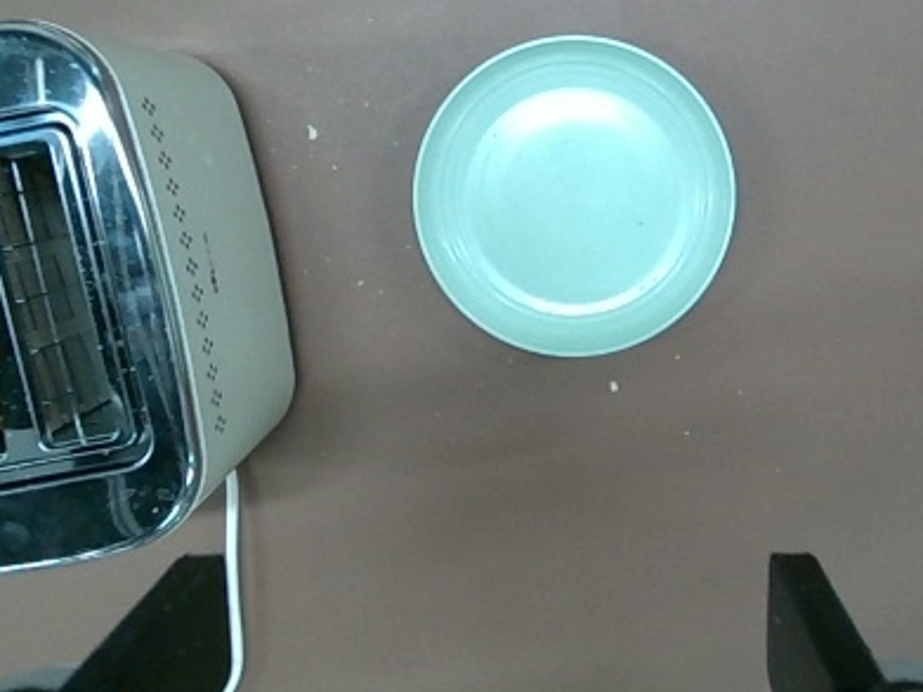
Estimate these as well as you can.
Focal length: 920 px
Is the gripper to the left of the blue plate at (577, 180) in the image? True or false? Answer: true
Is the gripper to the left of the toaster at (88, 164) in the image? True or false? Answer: false
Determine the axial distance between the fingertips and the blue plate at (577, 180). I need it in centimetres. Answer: Estimated 42.1 cm.
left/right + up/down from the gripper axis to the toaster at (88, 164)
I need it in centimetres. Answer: Aligning the claw with the toaster at (88, 164) in gripper coordinates takes 19.8 cm to the left and 6.9 cm up.
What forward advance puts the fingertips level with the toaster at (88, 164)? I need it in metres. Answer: Around 0.243 m to go.
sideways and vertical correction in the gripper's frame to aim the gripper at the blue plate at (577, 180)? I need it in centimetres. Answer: Move 2.1 cm to the right and 5.5 cm up.
